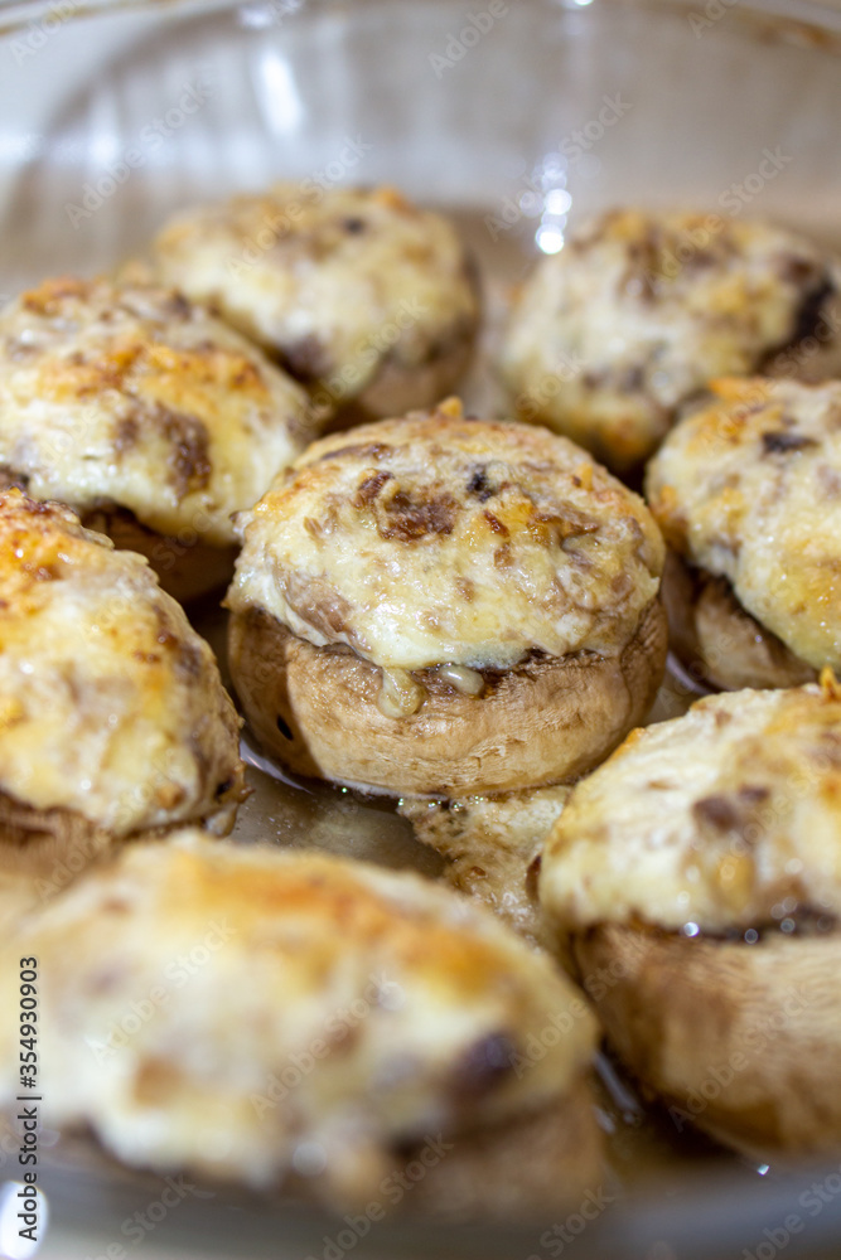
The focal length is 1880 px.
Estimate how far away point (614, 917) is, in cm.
16.6
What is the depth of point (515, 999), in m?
0.141
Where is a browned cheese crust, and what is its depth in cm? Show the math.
Pixel: (445, 609)
Edges: (233, 620), (657, 601)
Size in pixels = sqrt((657 - 233)**2 + (620 - 601)**2) = 424 px
Physical size ~ 4.4 cm
Distance from the camera = focal length * physical size / size in pixels = 1880 * 4.4 / 424 = 19.5 cm
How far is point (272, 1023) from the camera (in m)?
0.136
